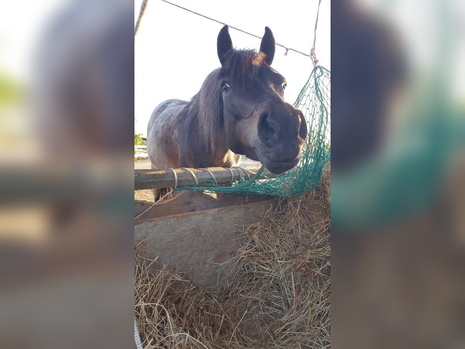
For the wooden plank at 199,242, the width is 0.39m.
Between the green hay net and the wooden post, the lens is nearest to the wooden post.
